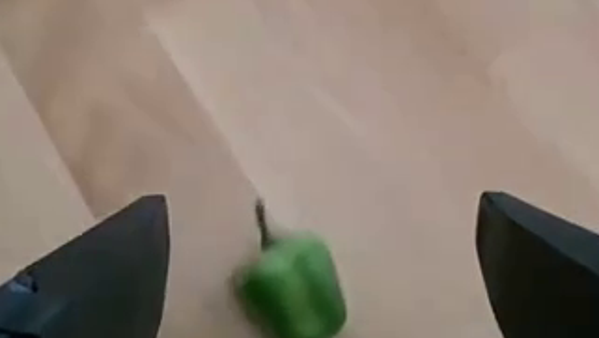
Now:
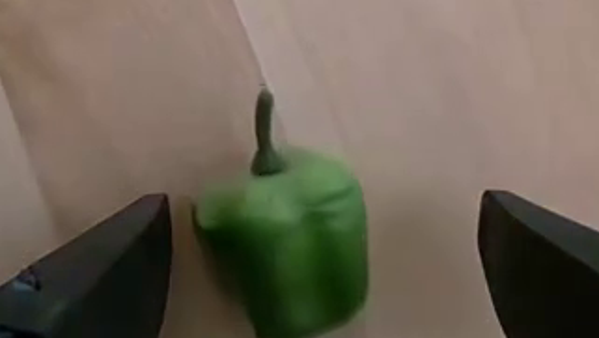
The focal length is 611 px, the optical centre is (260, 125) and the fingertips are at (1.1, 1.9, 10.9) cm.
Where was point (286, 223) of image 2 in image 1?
[283, 269]
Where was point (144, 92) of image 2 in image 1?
[190, 220]
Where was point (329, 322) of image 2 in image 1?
[324, 334]
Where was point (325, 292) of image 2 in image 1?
[318, 312]
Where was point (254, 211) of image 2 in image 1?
[264, 267]
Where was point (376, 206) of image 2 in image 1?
[347, 261]
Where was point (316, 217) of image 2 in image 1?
[301, 263]
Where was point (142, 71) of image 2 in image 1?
[186, 208]
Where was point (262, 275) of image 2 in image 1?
[275, 305]
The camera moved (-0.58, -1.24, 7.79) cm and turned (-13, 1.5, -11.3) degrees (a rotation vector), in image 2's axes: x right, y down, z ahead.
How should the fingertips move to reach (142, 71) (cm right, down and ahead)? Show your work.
Match in image 1: (186, 208)
Lens distortion: small
With the camera's turn undone = (186, 208) rotated by (13, -1.5, 11.3) degrees = (169, 52)
Parallax in x = 169 − 142 = 27 px
Pixels from centre = 169 − 260 = -91 px
Depth = (focal length × move right − pixels from centre × move ahead) ÷ parallax = (611 × (-0.58) − (-91) × 7.79) ÷ 27 = (-354.38 − (-708.89)) ÷ 27 = 354.51 ÷ 27 = 13.1 cm
Right of the camera = (x − centre x) × depth ÷ focal length = (142 − 260) × 13.1 ÷ 611 = -2.5 cm
Down from the camera = (y − centre y) × depth ÷ focal length = (71 − 125) × 13.1 ÷ 611 = -1.2 cm
Offset = (right, down, depth) − fingertips = (-2.5, -1.2, 13.1) − (1.1, 1.9, 10.9) = (-3.6, -3.1, 2.2) cm
Is that point where the fingertips would close? no
